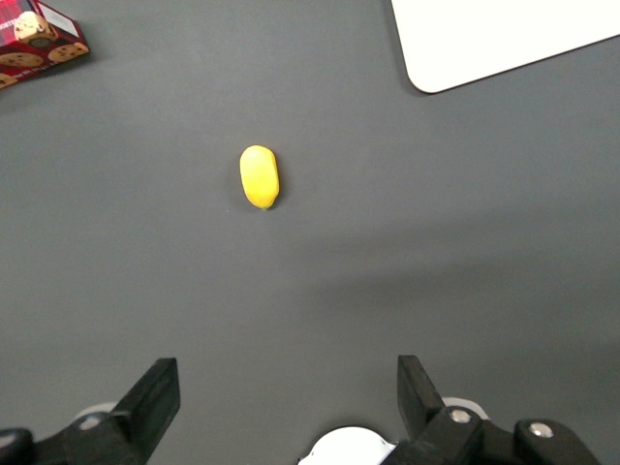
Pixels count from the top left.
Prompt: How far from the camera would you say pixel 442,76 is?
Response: 0.480 meters

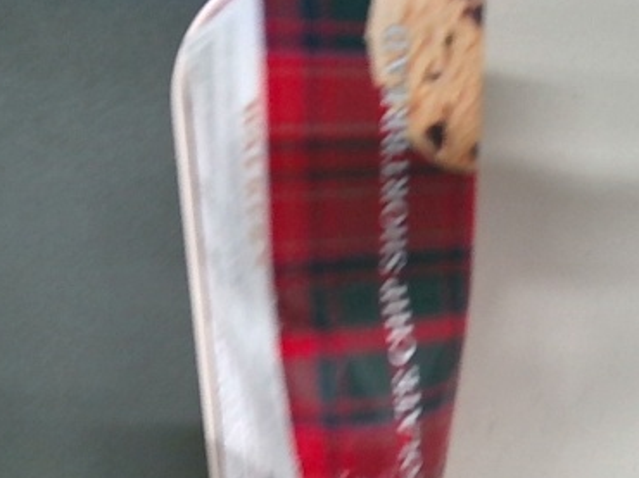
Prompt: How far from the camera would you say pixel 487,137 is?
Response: 0.176 meters

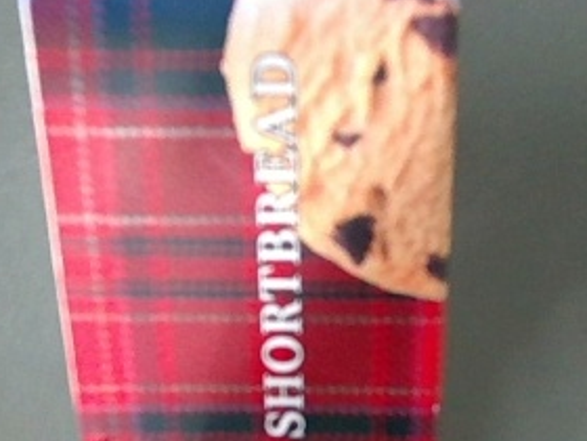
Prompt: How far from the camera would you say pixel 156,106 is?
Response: 0.074 meters

